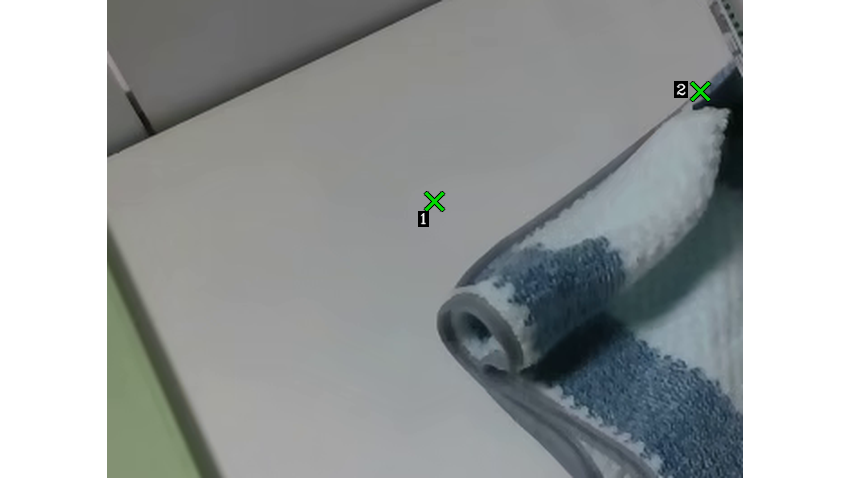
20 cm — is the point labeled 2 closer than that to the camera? no
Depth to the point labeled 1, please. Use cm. 55.8
